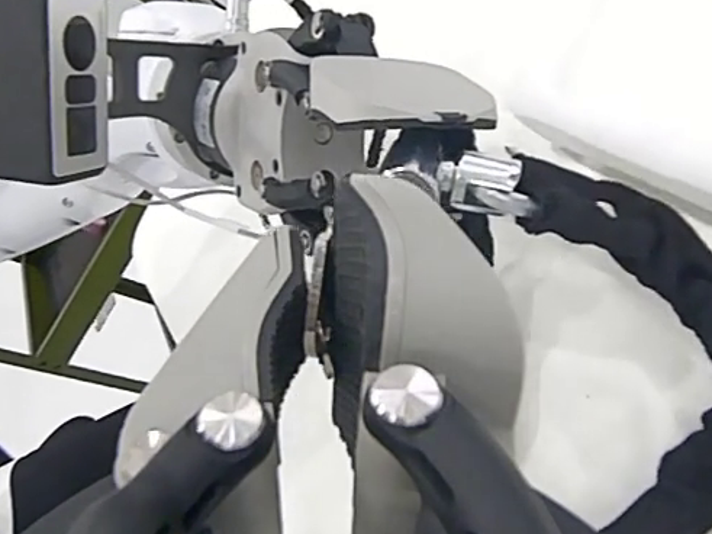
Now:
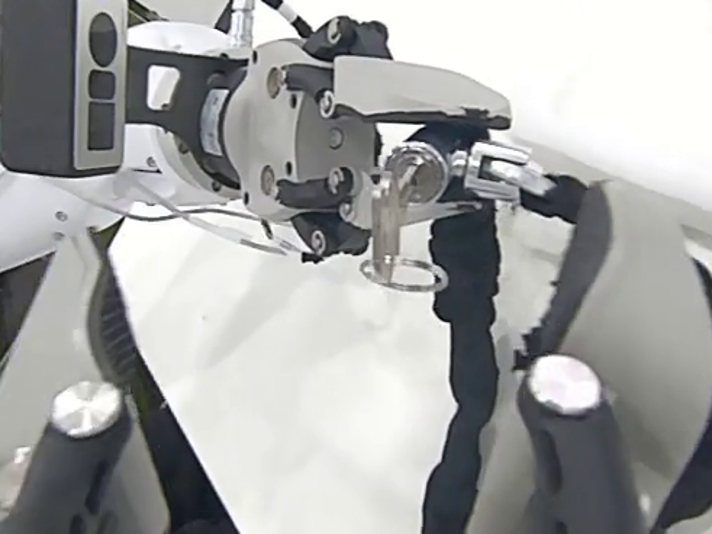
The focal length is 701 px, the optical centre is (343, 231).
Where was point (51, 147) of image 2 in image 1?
[29, 155]
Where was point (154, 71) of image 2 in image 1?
[145, 62]
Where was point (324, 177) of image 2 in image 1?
[307, 179]
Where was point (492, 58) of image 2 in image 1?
[501, 28]
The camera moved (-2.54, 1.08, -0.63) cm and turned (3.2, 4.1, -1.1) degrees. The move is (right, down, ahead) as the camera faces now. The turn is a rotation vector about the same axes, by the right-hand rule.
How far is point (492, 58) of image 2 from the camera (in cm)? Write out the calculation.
Same point in image 1: (501, 28)
Lens distortion: small
With the camera's turn undone = (501, 28) rotated by (-3.2, -4.1, 1.1) degrees = (451, 75)
Disparity in x = 451 - 492 = -41 px
Pixels from centre = 451 - 343 = 108 px
Depth = (focal length * move right - pixels from centre * move ahead) / disparity = (701 * (-2.54) - 108 * (-0.63)) / (-41) = (-1780.54 - (-68.04)) / (-41) = -1712.5 / (-41) = 41.8 cm
